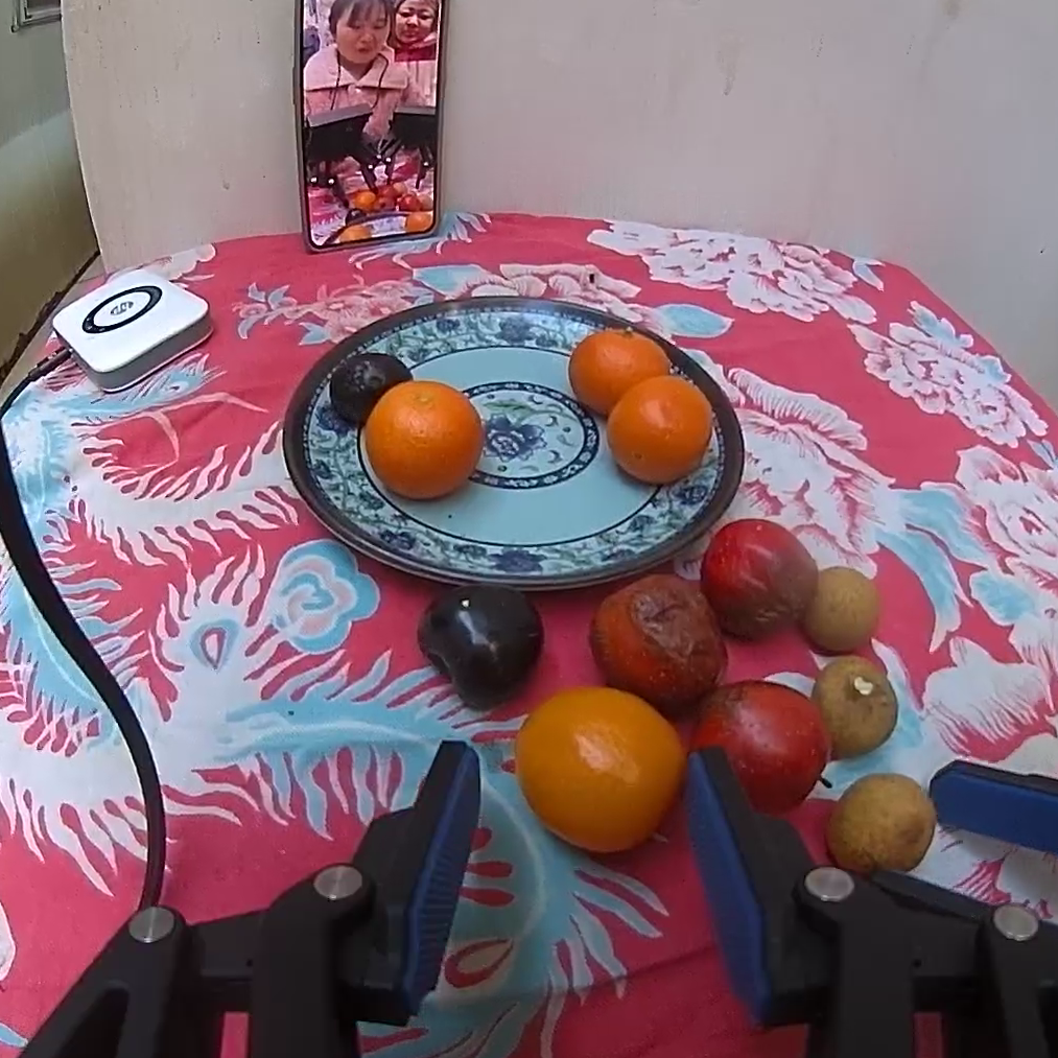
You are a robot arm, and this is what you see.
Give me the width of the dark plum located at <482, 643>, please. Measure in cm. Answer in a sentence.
For the dark plum located at <482, 643>, the width is 2.6 centimeters.
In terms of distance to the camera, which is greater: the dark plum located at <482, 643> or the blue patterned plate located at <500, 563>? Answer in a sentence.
Of the dark plum located at <482, 643> and the blue patterned plate located at <500, 563>, the more remote from the camera is the blue patterned plate.
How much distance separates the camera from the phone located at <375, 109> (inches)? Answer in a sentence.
From the viewpoint of this photo, the phone located at <375, 109> is 9.5 inches away.
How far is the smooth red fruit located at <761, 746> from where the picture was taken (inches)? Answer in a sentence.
The depth of the smooth red fruit located at <761, 746> is 5.0 inches.
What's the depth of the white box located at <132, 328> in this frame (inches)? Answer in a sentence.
The white box located at <132, 328> appears at a camera distance of 8.3 inches.
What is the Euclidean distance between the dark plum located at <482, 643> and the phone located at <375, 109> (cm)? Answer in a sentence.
The dark plum located at <482, 643> and the phone located at <375, 109> are 28.7 centimeters apart.
